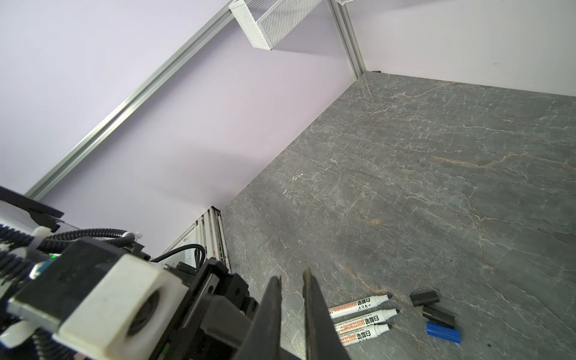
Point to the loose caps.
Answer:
(439, 315)

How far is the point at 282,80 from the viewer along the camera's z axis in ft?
2.137

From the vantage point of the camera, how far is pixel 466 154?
371 millimetres

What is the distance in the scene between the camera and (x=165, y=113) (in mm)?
567

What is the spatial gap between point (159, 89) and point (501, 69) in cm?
77.9

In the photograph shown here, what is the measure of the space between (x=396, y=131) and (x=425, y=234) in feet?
0.809

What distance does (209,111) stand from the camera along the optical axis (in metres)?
0.605

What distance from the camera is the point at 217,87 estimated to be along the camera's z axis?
58.8 cm

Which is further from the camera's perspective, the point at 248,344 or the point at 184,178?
the point at 184,178

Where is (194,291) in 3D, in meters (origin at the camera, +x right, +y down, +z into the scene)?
(-0.075, 0.085, 0.155)

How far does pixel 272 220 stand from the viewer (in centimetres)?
54.8

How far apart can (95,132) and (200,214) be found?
36.7cm

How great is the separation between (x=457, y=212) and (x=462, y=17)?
1.173 ft

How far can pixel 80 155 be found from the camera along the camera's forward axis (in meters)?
0.514

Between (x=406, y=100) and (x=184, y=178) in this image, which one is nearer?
(x=406, y=100)

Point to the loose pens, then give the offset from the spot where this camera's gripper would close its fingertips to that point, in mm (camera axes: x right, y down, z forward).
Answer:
[365,318], offset (112, 156, 211)

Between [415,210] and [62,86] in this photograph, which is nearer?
[415,210]

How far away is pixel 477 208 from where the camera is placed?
317 millimetres

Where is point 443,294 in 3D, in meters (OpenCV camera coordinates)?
(0.213, 0.159, 0.283)
